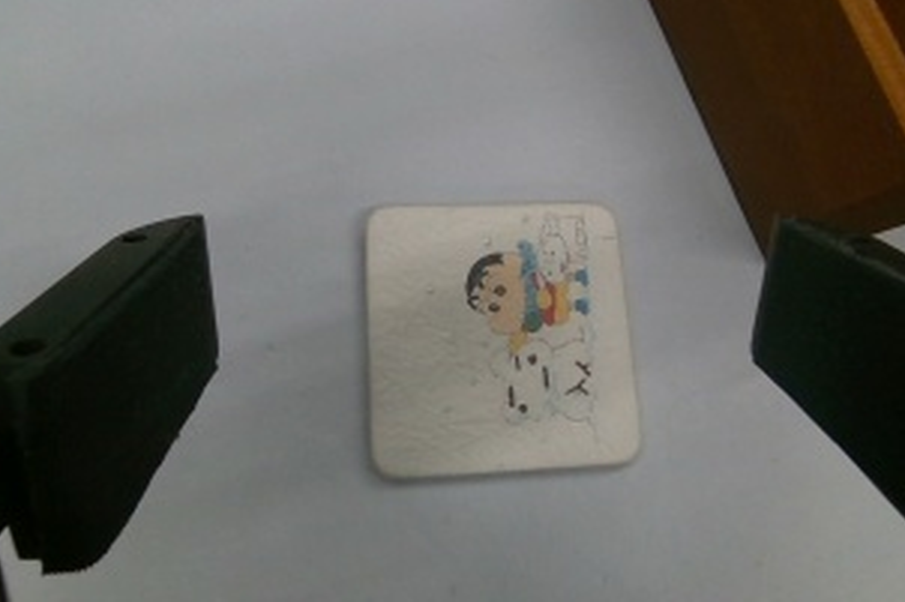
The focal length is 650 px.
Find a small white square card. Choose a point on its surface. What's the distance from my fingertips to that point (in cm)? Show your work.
Where the fingertips would meet: at (499, 286), depth ≈ 11.4 cm
Small white square card: at (498, 336), depth ≈ 14.2 cm
Forward = object depth - fingertip depth = 14.2 - 11.4 = 2.8 cm
Right of the fingertips ≈ 0.2 cm
Down from the fingertips ≈ 1.3 cm
Distance = sqrt(forward^2 + right^2 + down^2) = sqrt(2.8^2 + 0.2^2 + 1.3^2) = 3.1 cm
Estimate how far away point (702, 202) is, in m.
0.159
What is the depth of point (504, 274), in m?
0.144
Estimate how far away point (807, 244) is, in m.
0.084
